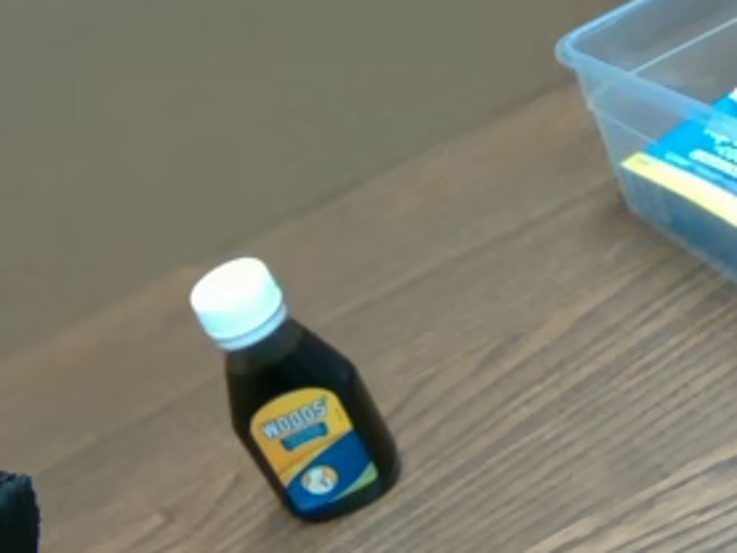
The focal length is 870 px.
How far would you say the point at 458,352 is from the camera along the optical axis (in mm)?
416

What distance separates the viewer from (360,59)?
588 millimetres

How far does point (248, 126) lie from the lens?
0.594m

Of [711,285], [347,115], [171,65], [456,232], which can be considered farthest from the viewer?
[347,115]

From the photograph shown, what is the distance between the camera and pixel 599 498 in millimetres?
310

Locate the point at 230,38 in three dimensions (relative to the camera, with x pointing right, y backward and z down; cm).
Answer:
(-8.9, -56.4, -15.6)

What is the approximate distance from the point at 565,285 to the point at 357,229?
0.182 meters

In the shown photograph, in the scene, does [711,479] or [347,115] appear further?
[347,115]

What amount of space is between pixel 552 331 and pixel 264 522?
0.499 ft

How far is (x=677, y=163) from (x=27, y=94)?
402 millimetres

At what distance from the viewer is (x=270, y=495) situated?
390 millimetres

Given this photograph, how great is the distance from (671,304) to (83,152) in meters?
0.390

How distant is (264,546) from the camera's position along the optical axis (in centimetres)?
36.6

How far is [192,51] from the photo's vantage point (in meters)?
0.563

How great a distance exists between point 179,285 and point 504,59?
0.913 feet

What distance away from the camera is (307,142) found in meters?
0.607

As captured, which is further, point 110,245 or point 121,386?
point 110,245

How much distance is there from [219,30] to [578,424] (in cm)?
35.6

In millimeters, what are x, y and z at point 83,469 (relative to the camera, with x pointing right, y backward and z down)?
(-147, -471, 99)

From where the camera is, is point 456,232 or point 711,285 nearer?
point 711,285

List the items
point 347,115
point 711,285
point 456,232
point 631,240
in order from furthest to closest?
point 347,115 > point 456,232 > point 631,240 > point 711,285

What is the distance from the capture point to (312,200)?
2.057 feet

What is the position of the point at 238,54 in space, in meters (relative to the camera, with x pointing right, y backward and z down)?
(-0.085, -0.570, -0.146)
